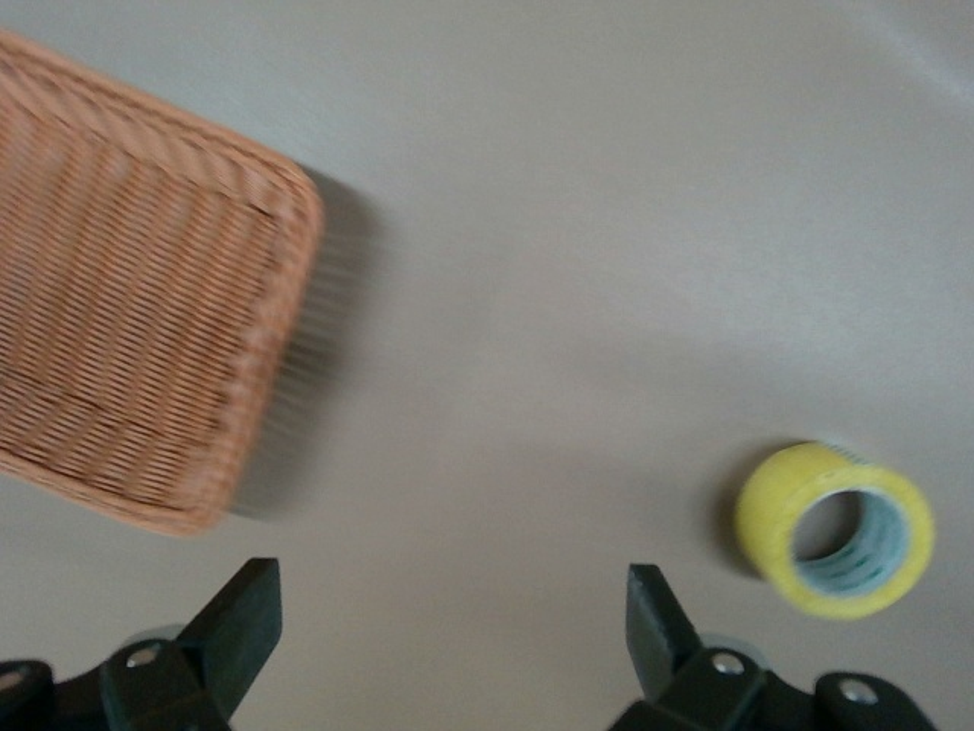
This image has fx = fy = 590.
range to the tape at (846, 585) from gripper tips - 351 millimeters
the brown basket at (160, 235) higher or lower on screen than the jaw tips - higher
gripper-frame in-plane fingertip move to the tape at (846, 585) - 250 millimeters right and 102 millimeters down
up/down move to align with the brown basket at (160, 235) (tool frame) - 133 millimeters up
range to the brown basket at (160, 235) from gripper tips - 343 millimeters
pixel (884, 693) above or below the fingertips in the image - below
